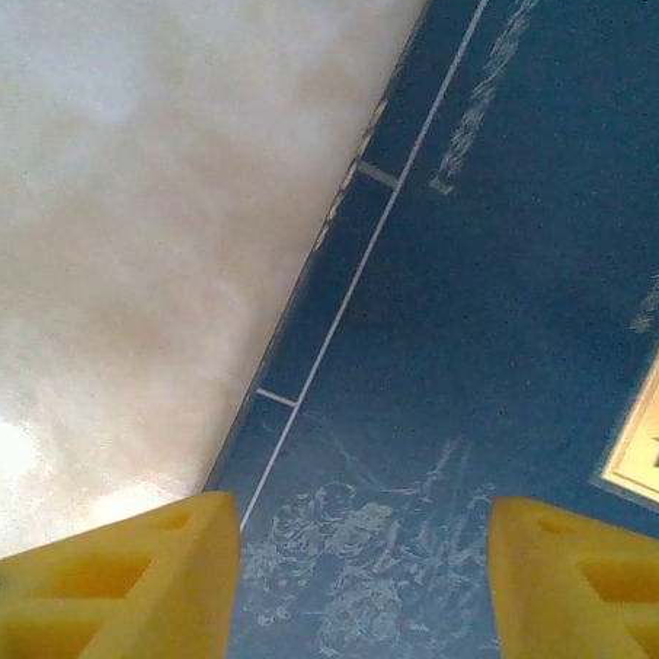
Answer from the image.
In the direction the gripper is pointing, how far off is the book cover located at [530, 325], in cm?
Approx. 4.7 cm.
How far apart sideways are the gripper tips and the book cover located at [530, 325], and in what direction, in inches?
1.5 in right.
